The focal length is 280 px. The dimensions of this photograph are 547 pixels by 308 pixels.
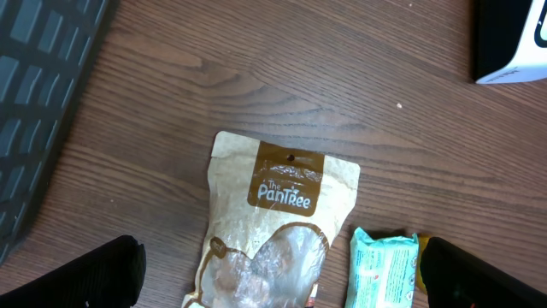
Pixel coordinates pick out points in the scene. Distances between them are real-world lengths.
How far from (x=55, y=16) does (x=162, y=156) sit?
0.14 metres

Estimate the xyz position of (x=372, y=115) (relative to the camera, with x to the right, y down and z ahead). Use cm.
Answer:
(10.8, -4.3, 30.7)

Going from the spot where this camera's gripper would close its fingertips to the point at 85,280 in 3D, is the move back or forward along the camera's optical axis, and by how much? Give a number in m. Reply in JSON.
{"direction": "back", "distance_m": 0.027}

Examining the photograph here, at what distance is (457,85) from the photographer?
31.9 centimetres

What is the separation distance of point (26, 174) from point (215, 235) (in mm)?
160

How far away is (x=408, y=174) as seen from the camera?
318mm

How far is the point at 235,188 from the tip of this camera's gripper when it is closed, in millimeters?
174

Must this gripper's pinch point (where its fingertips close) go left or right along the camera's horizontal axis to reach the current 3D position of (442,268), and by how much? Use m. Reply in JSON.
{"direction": "right", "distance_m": 0.051}

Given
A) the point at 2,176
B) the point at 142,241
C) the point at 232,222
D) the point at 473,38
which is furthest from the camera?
the point at 473,38

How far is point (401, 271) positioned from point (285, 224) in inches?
5.41

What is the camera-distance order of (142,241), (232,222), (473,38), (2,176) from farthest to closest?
(473,38) → (142,241) → (232,222) → (2,176)

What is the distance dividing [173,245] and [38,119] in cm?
16.3

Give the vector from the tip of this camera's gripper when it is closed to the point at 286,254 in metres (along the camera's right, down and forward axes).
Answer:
(0.013, 0.065, 0.180)

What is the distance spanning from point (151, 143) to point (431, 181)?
0.31 metres

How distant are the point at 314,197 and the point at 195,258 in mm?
142

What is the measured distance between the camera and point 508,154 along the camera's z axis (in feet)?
1.09

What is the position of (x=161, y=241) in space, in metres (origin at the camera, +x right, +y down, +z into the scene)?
(-0.118, 0.091, 0.288)

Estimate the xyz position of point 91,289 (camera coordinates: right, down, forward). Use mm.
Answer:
(-47, 35, 71)

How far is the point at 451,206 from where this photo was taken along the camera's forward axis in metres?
0.33

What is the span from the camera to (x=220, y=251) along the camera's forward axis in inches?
10.54

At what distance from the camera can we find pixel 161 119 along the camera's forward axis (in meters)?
0.28

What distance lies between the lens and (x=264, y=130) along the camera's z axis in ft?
0.96

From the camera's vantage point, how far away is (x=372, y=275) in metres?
0.29

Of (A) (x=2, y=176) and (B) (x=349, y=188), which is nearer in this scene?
(A) (x=2, y=176)

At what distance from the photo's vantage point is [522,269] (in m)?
0.35

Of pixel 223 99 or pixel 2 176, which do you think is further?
pixel 223 99

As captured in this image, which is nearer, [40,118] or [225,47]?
[40,118]
